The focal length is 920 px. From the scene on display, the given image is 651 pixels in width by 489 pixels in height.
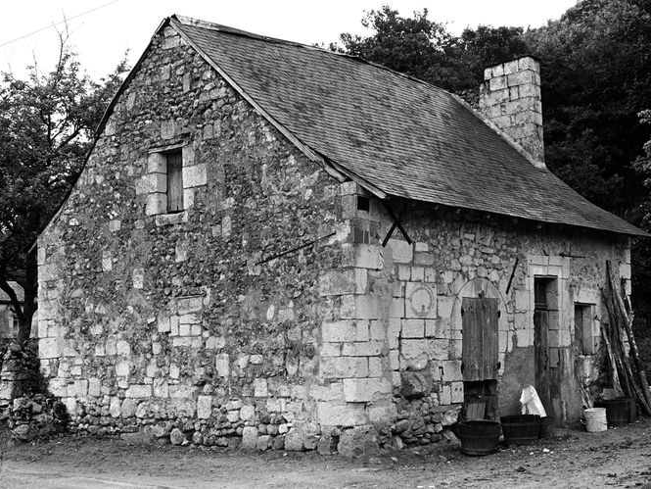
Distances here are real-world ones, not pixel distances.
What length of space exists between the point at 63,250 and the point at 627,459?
9.63m

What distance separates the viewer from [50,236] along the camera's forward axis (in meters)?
16.1

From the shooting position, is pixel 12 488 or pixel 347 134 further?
pixel 347 134

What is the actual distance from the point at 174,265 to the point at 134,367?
1.78 meters

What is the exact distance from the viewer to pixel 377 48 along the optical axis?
31633 millimetres

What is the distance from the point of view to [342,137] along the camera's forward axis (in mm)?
13488

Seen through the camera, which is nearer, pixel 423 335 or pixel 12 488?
pixel 12 488

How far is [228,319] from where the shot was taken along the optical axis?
13.3 metres

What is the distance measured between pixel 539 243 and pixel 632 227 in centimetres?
333

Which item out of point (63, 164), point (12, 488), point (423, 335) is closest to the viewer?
point (12, 488)

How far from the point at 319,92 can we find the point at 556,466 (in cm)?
682

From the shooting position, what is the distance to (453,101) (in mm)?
19002

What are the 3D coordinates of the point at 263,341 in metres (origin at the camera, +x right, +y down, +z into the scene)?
(-0.85, 1.34, 12.79)

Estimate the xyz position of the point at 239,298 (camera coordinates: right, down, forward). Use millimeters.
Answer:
(-1228, 767, 13150)

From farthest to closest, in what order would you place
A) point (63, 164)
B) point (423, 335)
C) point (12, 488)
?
point (63, 164), point (423, 335), point (12, 488)

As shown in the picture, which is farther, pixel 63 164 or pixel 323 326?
pixel 63 164

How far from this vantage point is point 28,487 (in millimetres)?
11012

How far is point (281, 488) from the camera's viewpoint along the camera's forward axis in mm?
10299

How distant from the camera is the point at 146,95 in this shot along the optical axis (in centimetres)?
1475

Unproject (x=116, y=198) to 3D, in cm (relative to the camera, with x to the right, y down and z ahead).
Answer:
(-341, -75, 1508)

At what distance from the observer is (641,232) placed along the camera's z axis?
17.7m

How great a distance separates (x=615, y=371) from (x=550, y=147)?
1221cm

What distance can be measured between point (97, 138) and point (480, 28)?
21.3 m
